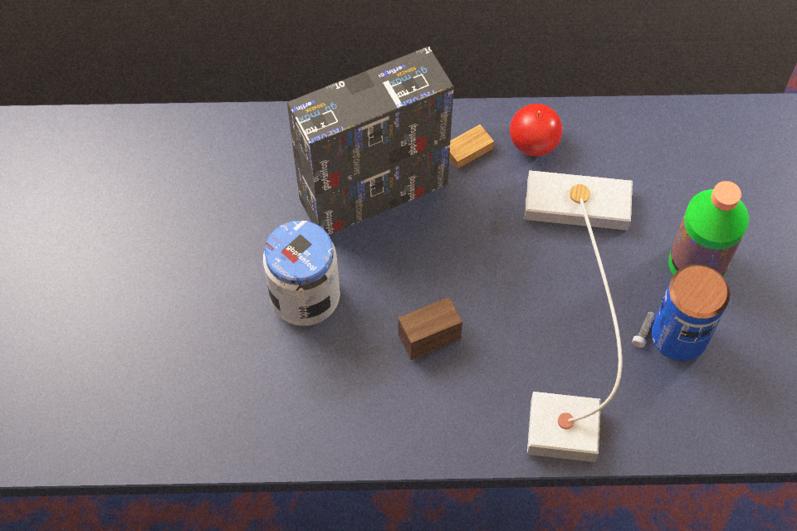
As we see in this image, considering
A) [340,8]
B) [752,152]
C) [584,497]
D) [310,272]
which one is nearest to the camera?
[310,272]

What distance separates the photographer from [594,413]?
1.466 m

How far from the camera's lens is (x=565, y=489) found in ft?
7.395

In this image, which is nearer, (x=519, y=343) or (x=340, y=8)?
(x=519, y=343)

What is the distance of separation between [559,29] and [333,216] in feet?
2.277

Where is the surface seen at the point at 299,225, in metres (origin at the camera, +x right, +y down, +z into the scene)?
(-0.111, -0.045, 1.479)

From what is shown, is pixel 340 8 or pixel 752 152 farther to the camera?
pixel 340 8

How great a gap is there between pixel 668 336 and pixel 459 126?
39.3cm

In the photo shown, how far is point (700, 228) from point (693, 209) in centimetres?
2.4

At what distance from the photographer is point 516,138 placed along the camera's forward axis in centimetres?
162.7

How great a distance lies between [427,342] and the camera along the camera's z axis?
150.5cm

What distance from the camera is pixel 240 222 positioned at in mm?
1615

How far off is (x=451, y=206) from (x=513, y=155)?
10.8cm

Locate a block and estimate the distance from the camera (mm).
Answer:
(429, 328), 1496 mm

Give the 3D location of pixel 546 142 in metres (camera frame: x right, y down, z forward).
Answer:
(0.181, -0.151, 1.617)

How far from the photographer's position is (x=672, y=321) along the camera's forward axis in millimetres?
1457

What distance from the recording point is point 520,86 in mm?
2231

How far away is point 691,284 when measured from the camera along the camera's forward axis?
143.8 centimetres
